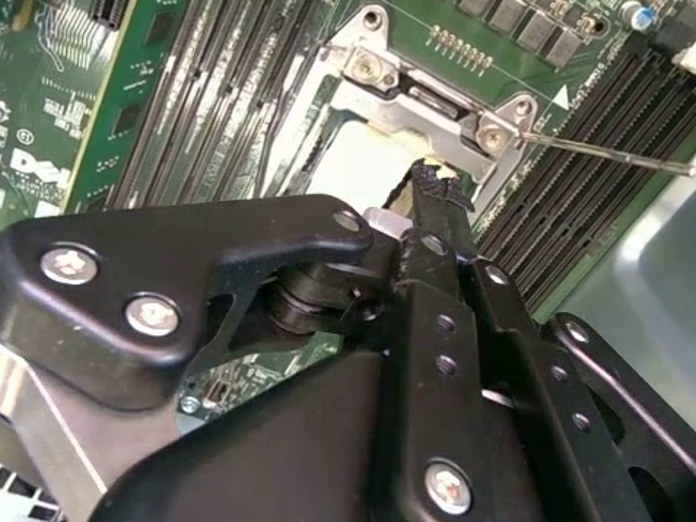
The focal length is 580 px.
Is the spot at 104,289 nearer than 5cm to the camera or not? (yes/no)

No

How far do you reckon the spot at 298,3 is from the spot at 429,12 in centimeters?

3.9

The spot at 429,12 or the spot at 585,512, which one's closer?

spot at 585,512

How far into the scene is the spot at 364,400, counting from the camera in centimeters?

7.9

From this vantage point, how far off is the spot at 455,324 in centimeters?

9.3

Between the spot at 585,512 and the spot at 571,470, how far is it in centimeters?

0.6

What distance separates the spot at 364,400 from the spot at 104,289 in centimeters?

3.6

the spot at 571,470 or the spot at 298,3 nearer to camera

spot at 571,470

